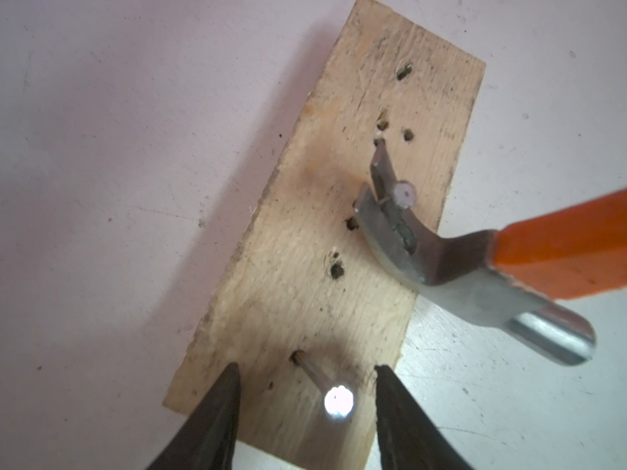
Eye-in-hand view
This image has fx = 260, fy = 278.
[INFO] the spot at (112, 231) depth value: 13.5 centimetres.
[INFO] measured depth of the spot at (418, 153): 12.6 centimetres.
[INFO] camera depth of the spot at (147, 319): 13.1 centimetres.
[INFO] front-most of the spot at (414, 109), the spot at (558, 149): The spot at (414, 109).
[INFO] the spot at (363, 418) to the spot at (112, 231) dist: 14.6 centimetres.
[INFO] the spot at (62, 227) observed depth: 13.1 centimetres.
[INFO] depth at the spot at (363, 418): 10.3 centimetres.
